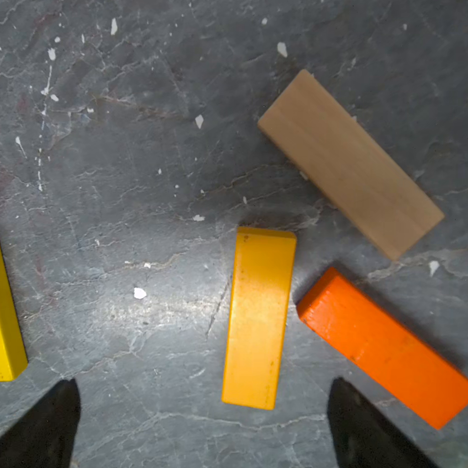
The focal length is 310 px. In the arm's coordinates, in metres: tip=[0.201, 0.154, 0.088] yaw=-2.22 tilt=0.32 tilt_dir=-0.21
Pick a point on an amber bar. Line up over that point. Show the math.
Amber bar: pixel (259, 319)
Where the gripper would land: (232, 302)
Gap right in the image ~ 0.015 m
Gap up in the image ~ -0.008 m
Image right, in the arm's axes = (cos(yaw), sin(yaw)) = (cos(-2.22), sin(-2.22)) = (-0.605, -0.797)
Image up, in the arm's axes = (-sin(yaw), cos(yaw)) = (0.797, -0.605)
Move = gap right * image right + gap up * image up = 0.015 * (-0.605, -0.797) + (-0.008) * (0.797, -0.605) = (-0.015, -0.007) m
Goal = tip + move = (0.201, 0.154) + (-0.015, -0.007) = (0.186, 0.147) m
Distance to move = sqrt((-0.015)**2 + (-0.007)**2) = 0.017 m
Already lined up (within 0.02 m)? 0.017 < 0.02, so yes
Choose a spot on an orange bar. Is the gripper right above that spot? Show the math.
Orange bar: pixel (389, 348)
Where the gripper would land: (232, 302)
Gap right in the image ~ 0.079 m
Gap up in the image ~ -0.020 m
Image right, in the arm's axes = (cos(yaw), sin(yaw)) = (cos(-2.22), sin(-2.22)) = (-0.605, -0.797)
Image up, in the arm's axes = (-sin(yaw), cos(yaw)) = (0.797, -0.605)
Move = gap right * image right + gap up * image up = 0.079 * (-0.605, -0.797) + (-0.020) * (0.797, -0.605) = (-0.064, -0.051) m
Goal = tip + move = (0.201, 0.154) + (-0.064, -0.051) = (0.137, 0.103) m
Distance to move = sqrt((-0.064)**2 + (-0.051)**2) = 0.082 m
Lined up (within 0.02 m)? 0.082 >= 0.02, so no
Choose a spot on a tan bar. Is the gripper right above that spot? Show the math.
Tan bar: pixel (351, 166)
Where the gripper would land: (232, 302)
Gap right in the image ~ 0.054 m
Gap up in the image ~ 0.065 m
Image right, in the arm's axes = (cos(yaw), sin(yaw)) = (cos(-2.22), sin(-2.22)) = (-0.605, -0.797)
Image up, in the arm's axes = (-sin(yaw), cos(yaw)) = (0.797, -0.605)
Move = gap right * image right + gap up * image up = 0.054 * (-0.605, -0.797) + 0.065 * (0.797, -0.605) = (0.019, -0.082) m
Goal = tip + move = (0.201, 0.154) + (0.019, -0.082) = (0.220, 0.072) m
Distance to move = sqrt(0.019**2 + (-0.082)**2) = 0.084 m
Lined up (within 0.02 m)? 0.084 >= 0.02, so no
